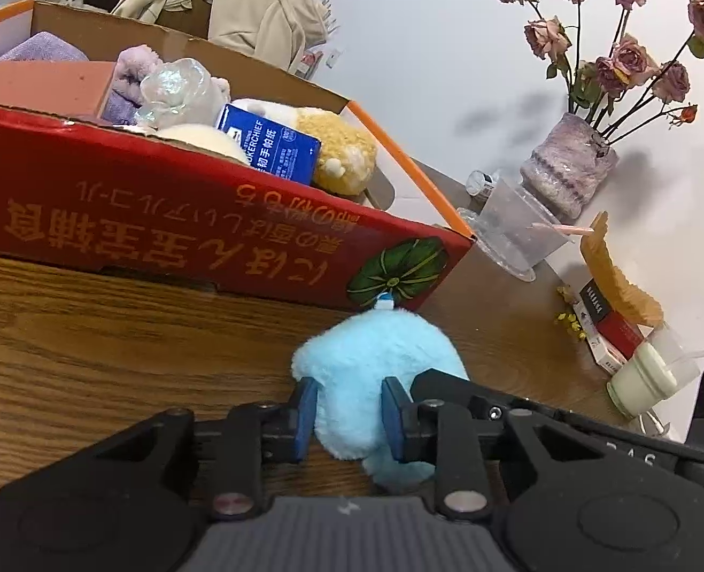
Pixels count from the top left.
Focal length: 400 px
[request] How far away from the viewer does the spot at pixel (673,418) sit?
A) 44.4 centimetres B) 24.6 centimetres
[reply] A
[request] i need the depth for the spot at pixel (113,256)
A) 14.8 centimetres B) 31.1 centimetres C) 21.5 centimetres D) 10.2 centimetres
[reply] A
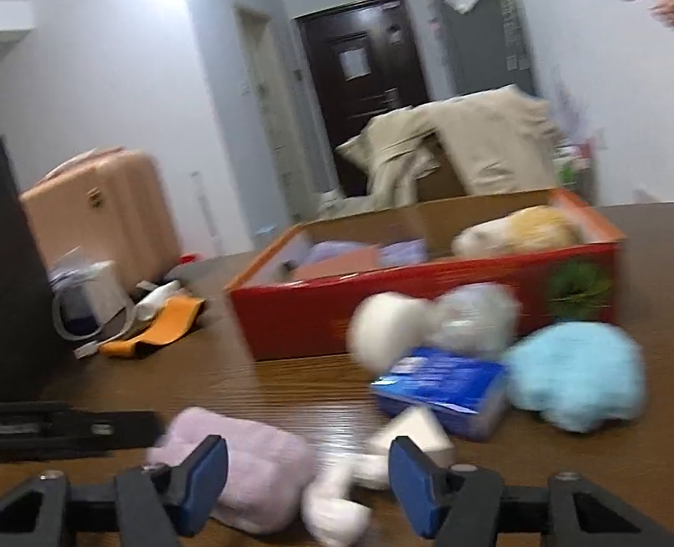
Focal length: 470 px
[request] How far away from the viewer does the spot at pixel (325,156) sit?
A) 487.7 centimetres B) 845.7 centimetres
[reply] A
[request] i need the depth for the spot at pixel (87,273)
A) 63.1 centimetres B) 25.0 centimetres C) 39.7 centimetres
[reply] A
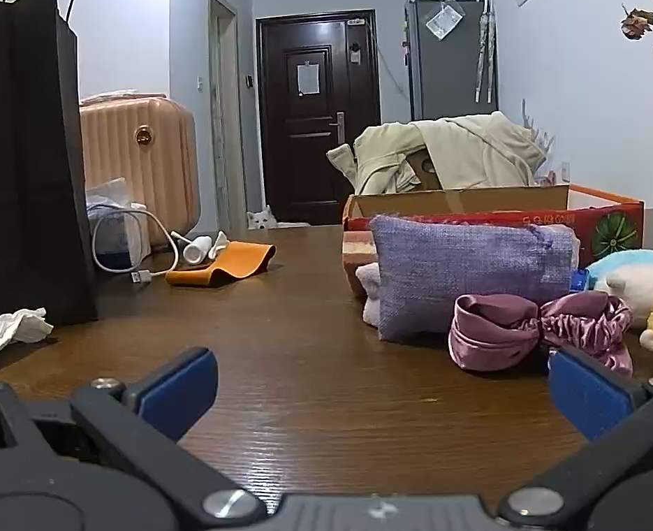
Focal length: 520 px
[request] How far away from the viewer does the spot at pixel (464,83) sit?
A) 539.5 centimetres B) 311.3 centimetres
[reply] B
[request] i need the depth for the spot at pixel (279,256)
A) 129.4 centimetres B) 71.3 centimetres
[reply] B
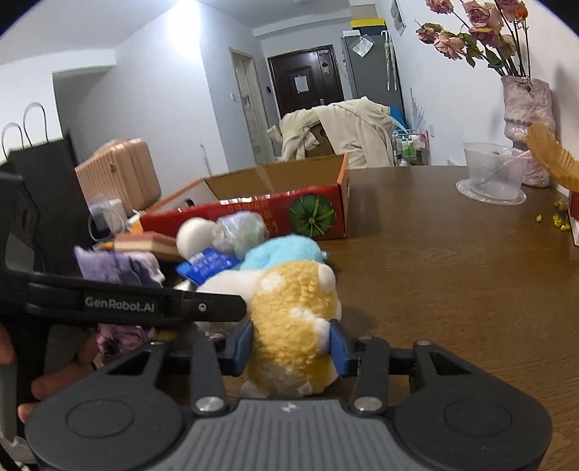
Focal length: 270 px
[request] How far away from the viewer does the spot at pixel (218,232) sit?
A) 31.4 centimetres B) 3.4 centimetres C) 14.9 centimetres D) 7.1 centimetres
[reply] A
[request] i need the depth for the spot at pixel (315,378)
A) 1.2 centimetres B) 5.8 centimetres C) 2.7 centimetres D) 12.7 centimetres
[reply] D
